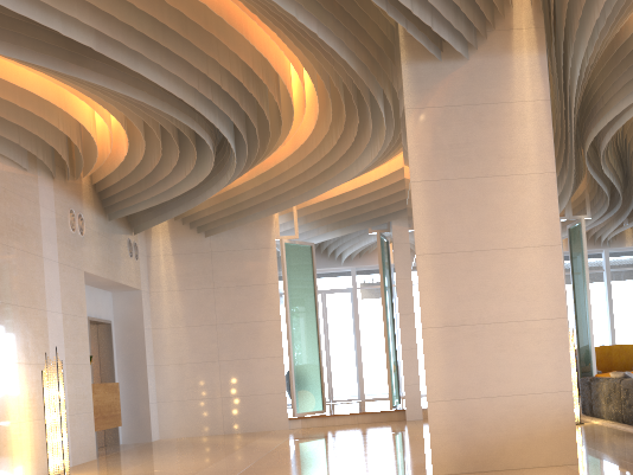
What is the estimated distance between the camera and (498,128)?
9.00 meters

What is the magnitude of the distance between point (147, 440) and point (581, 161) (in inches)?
344

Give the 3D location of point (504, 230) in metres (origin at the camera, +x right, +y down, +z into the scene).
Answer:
(1.59, -0.06, 8.88)

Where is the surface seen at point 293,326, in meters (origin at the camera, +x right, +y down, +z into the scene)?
(-0.41, 1.60, 18.96)

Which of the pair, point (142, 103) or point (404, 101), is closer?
point (404, 101)

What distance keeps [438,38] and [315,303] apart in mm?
11143

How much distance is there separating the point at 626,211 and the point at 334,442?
8.72 meters

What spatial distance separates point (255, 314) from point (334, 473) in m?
9.31

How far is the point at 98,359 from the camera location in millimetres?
18006

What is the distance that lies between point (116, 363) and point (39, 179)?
563 cm

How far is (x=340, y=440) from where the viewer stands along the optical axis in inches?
568

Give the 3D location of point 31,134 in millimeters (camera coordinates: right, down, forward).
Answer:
(-3193, -1137, 12470)

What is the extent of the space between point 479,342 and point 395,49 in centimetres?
318

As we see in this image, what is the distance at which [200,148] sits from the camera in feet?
45.1

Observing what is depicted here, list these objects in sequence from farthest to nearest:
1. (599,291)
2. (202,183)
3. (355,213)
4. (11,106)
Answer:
(599,291)
(355,213)
(202,183)
(11,106)

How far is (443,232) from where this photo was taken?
29.2ft

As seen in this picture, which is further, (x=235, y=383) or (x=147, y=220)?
(x=235, y=383)

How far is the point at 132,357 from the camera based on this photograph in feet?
60.0

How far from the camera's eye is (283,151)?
48.5 ft

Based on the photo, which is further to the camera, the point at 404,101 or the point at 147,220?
the point at 147,220

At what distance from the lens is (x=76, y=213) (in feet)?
48.9

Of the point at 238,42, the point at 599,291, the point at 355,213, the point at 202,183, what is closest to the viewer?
the point at 238,42

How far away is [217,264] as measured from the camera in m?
19.0
